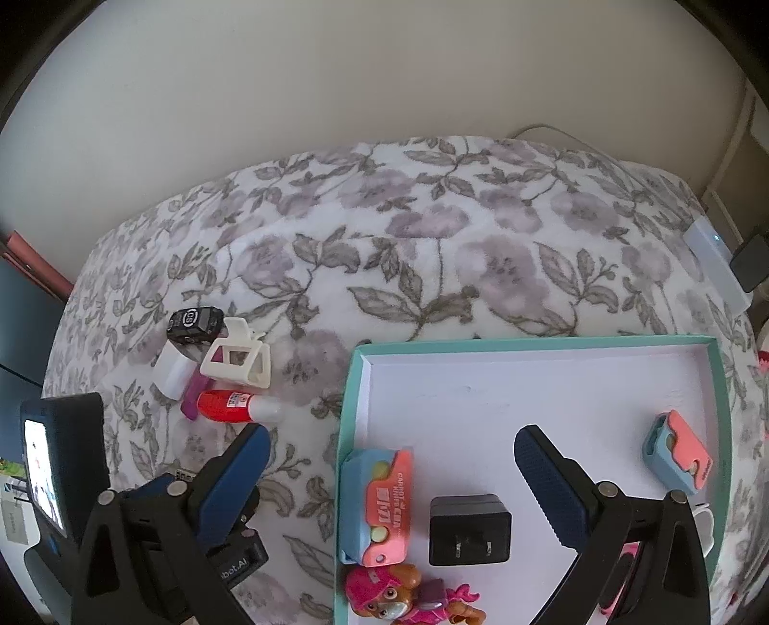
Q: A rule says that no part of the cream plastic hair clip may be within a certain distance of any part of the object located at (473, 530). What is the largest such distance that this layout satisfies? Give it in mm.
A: 141
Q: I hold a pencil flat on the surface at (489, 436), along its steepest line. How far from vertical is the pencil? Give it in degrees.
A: 90
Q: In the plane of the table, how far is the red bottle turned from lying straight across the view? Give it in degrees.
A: 2
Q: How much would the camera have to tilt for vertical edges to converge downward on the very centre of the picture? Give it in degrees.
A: 29
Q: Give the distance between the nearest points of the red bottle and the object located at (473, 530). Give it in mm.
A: 116
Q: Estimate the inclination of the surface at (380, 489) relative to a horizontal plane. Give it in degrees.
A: 23
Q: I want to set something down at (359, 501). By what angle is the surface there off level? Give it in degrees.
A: 2
